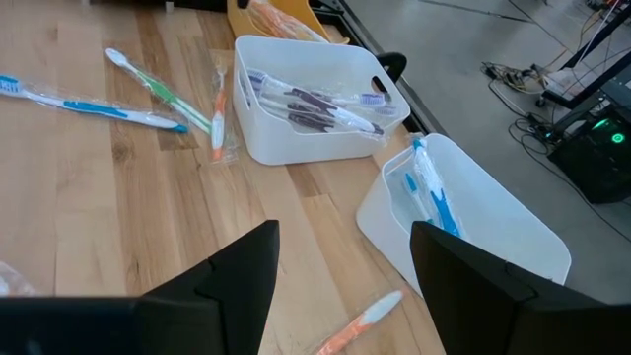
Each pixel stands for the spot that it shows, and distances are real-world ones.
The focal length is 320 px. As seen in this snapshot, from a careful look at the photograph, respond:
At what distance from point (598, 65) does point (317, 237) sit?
3506 mm

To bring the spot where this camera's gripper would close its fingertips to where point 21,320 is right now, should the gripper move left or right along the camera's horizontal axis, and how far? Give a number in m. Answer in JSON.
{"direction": "left", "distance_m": 0.044}

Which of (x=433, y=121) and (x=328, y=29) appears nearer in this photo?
(x=328, y=29)

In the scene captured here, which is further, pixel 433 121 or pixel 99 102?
pixel 433 121

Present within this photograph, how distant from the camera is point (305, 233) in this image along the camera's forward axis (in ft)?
1.11

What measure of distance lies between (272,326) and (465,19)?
4.36 metres

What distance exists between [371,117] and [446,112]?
7.167 feet

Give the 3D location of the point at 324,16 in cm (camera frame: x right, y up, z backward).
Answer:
(1.8, 31.5, -61.9)

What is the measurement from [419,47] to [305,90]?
283.9 cm

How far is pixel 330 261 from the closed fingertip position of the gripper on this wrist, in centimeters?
22.8

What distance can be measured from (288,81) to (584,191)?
2.73m

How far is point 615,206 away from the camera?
7.717 feet

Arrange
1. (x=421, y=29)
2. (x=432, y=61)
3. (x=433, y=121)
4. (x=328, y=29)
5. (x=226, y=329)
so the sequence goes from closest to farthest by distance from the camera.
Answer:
(x=226, y=329) < (x=328, y=29) < (x=433, y=121) < (x=432, y=61) < (x=421, y=29)

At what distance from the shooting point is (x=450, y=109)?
237.6 cm

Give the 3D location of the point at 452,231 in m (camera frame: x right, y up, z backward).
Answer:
(0.140, -0.053, -0.327)

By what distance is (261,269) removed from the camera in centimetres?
8.4

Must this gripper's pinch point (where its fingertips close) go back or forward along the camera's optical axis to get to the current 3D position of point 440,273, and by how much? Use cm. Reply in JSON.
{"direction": "back", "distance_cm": 2.4}

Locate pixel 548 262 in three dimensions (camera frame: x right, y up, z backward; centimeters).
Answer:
(24.8, -8.9, -33.8)

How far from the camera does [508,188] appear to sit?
2.03m

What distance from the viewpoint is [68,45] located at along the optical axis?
14.90 inches

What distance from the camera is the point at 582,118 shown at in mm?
2487

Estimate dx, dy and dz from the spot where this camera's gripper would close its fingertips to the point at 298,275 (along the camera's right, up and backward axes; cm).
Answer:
(-2.7, -7.4, -19.8)

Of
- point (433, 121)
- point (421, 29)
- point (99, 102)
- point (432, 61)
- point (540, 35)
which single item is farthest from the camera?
point (540, 35)

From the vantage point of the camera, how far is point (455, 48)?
10.139 feet

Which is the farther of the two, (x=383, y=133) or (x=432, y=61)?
(x=432, y=61)

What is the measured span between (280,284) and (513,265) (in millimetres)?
249

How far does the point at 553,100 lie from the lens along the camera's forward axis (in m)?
2.89
